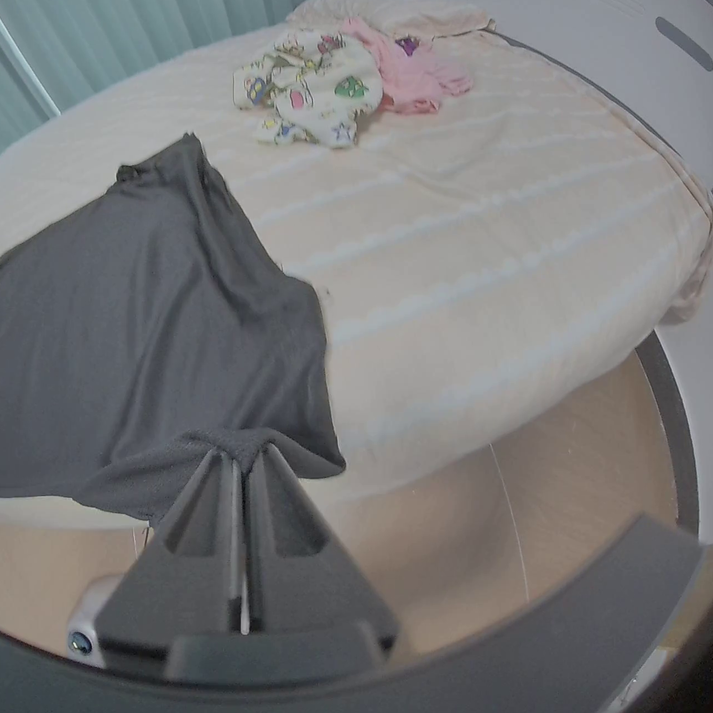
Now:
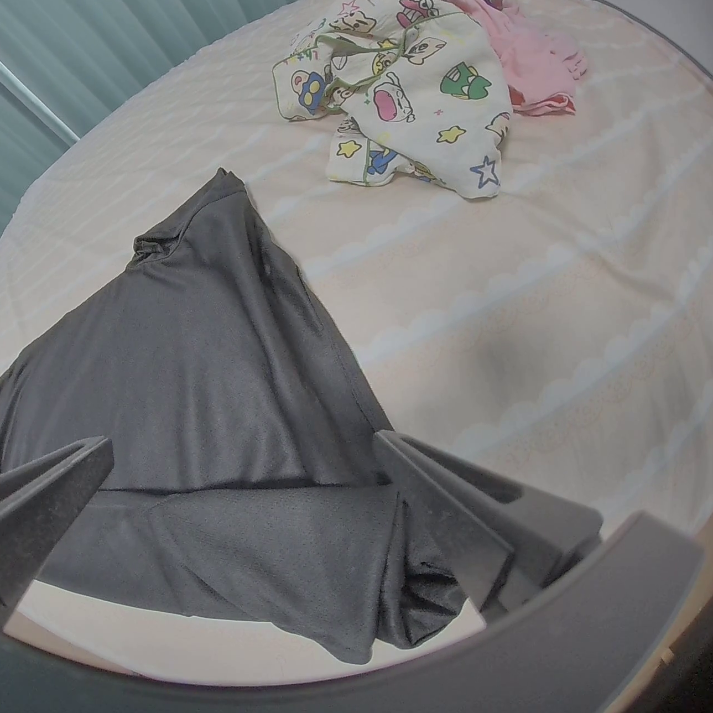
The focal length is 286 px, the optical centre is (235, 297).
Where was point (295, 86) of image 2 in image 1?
[246, 85]
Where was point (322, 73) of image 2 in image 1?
[265, 79]
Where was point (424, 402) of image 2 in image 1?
[288, 242]
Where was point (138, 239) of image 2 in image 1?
[122, 167]
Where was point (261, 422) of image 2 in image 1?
[189, 255]
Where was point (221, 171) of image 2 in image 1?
[186, 134]
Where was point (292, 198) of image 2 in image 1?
[229, 151]
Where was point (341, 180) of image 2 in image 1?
[261, 140]
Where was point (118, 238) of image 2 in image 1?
[100, 175]
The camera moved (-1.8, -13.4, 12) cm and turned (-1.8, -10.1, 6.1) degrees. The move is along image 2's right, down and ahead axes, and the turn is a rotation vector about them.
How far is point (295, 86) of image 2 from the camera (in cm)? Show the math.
Match in image 1: (246, 85)
Lens distortion: too large to triangulate
Estimated depth ~ 28.5 cm
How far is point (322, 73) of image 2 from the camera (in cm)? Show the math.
Match in image 1: (265, 79)
Lens distortion: too large to triangulate
Estimated depth ~ 26.2 cm
